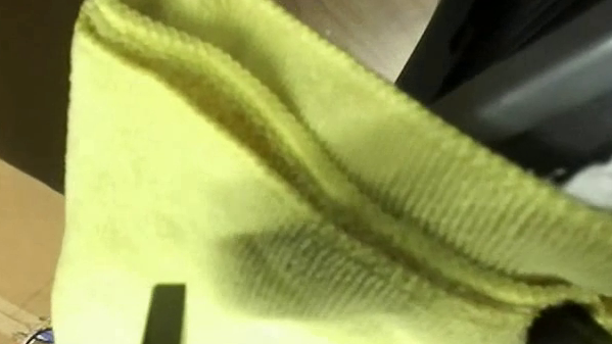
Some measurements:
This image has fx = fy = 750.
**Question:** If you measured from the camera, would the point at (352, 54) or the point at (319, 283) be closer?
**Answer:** The point at (319, 283) is the nearer one.

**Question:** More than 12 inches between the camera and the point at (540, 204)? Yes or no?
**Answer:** no

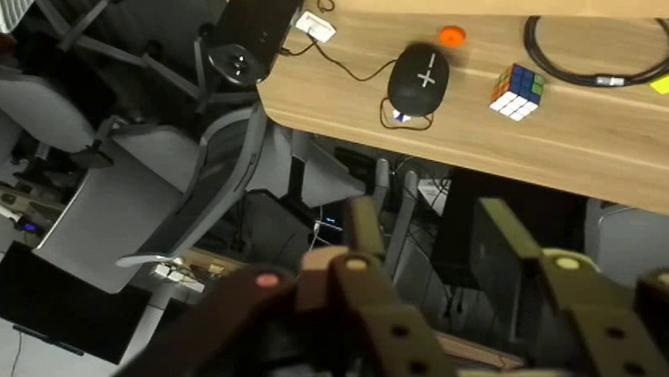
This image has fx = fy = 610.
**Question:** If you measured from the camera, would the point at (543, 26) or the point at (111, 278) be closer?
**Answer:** The point at (543, 26) is the nearer one.

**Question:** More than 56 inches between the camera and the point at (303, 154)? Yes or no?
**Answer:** yes

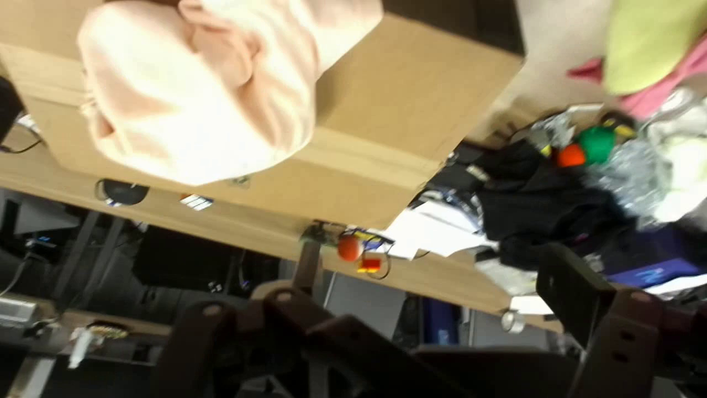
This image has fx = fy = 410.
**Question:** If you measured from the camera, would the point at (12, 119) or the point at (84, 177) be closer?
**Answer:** The point at (12, 119) is the nearer one.

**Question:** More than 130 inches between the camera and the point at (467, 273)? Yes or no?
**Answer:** no

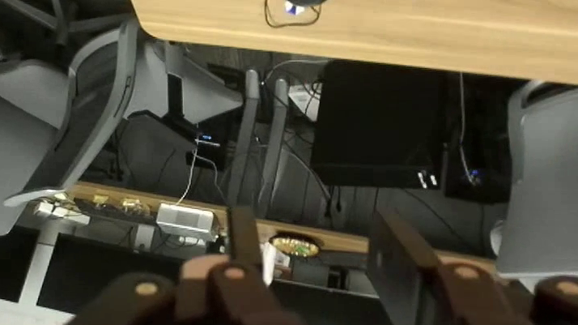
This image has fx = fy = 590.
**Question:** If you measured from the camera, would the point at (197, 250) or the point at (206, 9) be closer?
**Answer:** The point at (206, 9) is the nearer one.

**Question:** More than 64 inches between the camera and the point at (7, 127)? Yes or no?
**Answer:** yes

